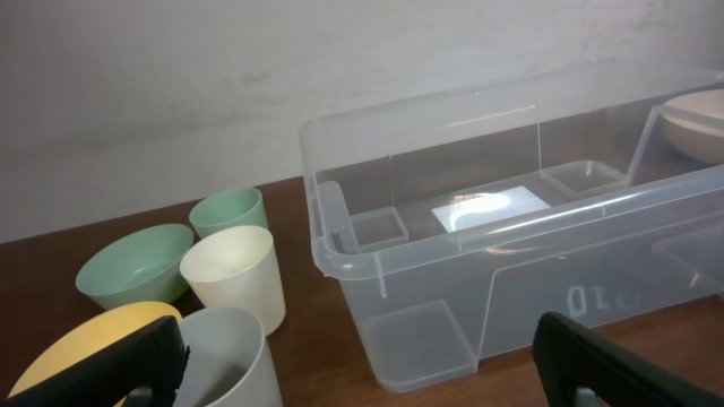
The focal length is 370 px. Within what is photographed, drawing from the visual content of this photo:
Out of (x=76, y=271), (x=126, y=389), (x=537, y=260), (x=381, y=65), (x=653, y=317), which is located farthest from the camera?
(x=381, y=65)

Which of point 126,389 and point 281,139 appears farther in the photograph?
point 281,139

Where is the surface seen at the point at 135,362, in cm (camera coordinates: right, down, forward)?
(-4.7, 3.3, 7.5)

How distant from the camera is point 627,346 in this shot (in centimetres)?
26.7

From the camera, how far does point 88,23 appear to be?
0.487 meters

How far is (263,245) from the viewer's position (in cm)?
33.0

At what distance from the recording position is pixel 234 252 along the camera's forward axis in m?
0.342

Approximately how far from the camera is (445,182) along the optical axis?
0.469 meters

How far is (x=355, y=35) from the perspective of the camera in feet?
1.809

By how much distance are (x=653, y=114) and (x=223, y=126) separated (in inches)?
22.45

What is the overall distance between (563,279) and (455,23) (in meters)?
0.472

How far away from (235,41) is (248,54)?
24 mm

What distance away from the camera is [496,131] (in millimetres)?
452

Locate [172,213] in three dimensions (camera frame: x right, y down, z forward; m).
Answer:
(-0.306, 0.014, 0.587)

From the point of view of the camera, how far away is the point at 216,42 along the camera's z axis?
0.524 meters

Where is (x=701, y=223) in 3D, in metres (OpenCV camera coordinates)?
(0.214, 0.012, 0.230)

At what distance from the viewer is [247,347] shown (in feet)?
0.813

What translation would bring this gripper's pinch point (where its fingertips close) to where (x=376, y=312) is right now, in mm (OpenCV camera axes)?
(8, 27, 112)

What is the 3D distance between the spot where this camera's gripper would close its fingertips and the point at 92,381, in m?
0.056

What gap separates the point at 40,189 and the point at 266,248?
48.5 cm

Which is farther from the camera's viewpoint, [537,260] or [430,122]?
[430,122]

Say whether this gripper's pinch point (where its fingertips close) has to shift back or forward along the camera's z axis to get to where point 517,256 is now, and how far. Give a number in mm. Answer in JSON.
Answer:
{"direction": "forward", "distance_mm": 105}

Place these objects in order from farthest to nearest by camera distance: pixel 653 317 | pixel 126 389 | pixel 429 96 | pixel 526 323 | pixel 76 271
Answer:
1. pixel 76 271
2. pixel 429 96
3. pixel 653 317
4. pixel 526 323
5. pixel 126 389

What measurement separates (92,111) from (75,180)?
0.117m

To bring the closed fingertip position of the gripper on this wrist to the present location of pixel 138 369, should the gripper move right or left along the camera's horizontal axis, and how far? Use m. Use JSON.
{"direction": "left", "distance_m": 0.046}

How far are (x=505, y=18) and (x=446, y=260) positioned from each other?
0.535m

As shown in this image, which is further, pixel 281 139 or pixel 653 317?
pixel 281 139
